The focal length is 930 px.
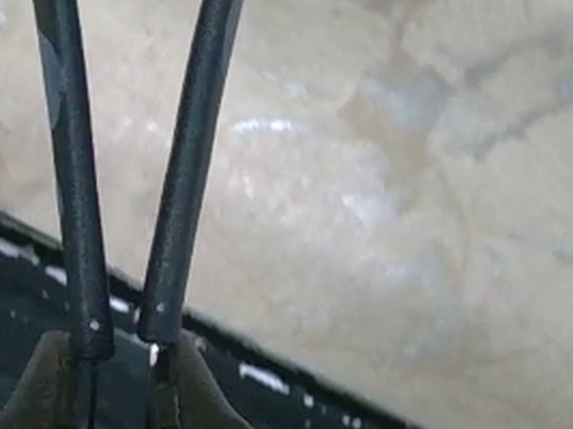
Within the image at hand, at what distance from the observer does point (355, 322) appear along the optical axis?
0.289 meters

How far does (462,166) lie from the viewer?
27.1cm

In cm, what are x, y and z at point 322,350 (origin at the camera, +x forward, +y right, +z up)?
(29.2, 1.0, -4.2)

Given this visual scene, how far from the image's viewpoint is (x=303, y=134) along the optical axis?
0.871 ft

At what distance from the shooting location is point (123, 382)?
0.126 meters

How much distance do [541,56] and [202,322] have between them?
122mm

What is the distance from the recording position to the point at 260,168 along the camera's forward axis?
0.269 m

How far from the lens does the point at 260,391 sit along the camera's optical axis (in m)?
0.293

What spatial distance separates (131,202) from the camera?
271mm

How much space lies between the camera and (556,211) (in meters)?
0.278

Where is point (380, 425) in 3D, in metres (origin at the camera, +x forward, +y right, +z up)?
(0.303, 0.029, -0.068)

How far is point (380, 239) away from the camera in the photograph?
0.914 ft

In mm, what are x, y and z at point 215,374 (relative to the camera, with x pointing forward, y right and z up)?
(288, -23, -50)
